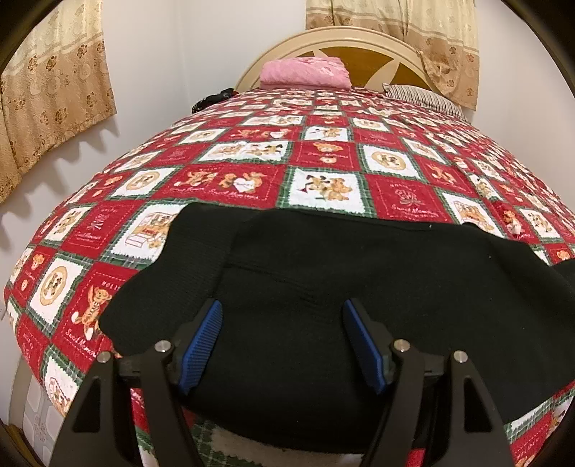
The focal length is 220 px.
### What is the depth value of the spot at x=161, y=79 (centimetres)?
Around 117 cm.

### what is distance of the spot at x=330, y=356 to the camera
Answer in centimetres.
I'd say 9 cm.

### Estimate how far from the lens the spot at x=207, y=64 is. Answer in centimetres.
It's about 134 cm away.

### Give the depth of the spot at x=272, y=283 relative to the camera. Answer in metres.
0.12 m or so.

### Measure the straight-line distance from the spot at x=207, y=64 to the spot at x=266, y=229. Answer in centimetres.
I'd say 207 cm.

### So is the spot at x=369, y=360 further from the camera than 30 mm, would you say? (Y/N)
Y

